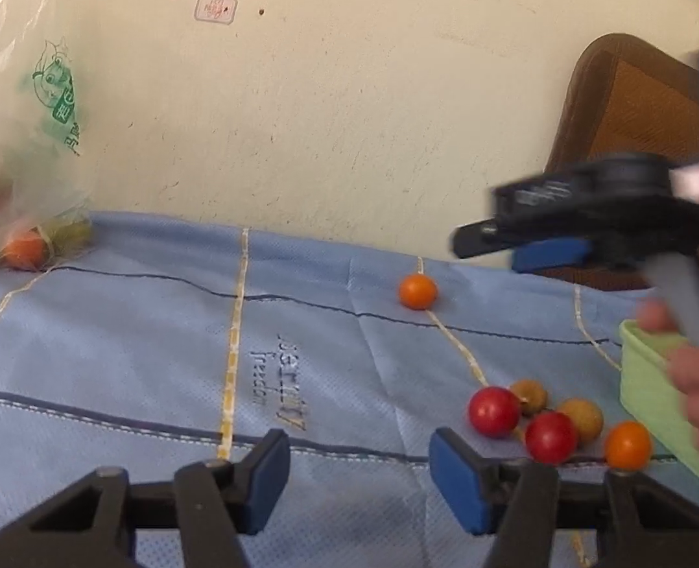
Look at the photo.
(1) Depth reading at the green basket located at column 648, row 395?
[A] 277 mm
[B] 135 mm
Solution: A
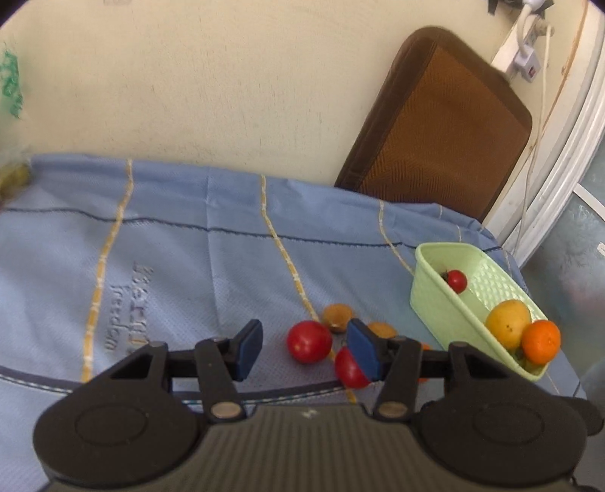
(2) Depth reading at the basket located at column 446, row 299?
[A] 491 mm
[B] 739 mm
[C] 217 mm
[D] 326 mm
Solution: C
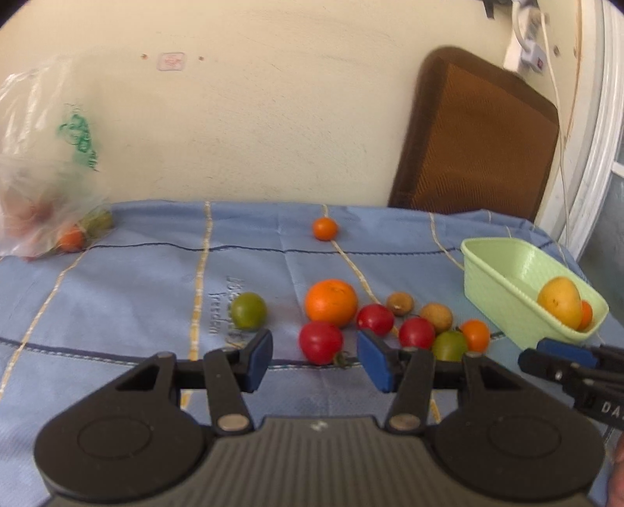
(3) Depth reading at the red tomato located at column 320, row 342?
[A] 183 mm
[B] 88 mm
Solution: A
